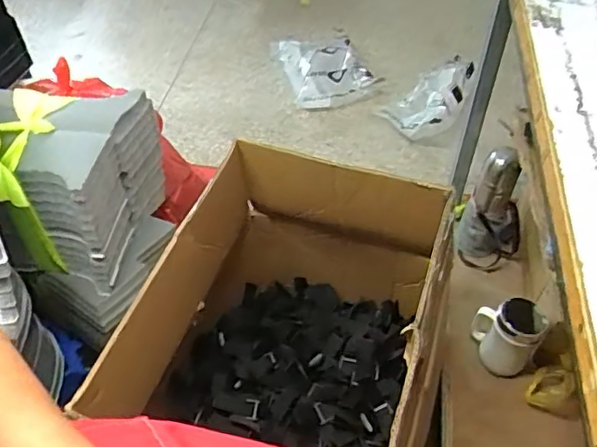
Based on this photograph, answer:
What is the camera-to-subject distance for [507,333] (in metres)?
0.878

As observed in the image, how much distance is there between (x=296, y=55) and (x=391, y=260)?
1.026 meters

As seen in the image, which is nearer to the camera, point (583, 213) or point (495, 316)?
point (583, 213)

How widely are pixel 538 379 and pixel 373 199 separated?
42.4cm

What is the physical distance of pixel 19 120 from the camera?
81.5 centimetres

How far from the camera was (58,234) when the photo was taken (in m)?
0.837

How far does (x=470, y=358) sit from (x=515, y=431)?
0.442ft

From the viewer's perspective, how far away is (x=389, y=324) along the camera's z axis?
1.030 metres

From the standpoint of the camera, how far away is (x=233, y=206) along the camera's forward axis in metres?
0.990

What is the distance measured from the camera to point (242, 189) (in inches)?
36.85

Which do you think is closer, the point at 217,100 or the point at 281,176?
the point at 281,176

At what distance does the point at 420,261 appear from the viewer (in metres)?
0.936

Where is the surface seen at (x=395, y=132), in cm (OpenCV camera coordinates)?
(27.9, -26.2, 161.0)

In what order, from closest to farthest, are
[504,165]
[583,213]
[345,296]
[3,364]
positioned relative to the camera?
[3,364], [583,213], [504,165], [345,296]

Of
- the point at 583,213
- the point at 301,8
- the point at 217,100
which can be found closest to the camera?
the point at 583,213

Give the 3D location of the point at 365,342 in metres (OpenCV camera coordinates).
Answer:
(0.108, 0.192, 0.905)

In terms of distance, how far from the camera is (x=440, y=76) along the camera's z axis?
171.2cm

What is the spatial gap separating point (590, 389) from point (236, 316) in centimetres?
71.8

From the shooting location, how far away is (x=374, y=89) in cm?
169.9

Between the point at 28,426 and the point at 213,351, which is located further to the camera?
the point at 213,351

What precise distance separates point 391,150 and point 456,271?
615 mm

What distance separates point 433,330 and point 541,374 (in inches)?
11.97

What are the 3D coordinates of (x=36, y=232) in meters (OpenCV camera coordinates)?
(-0.387, 0.013, 0.829)
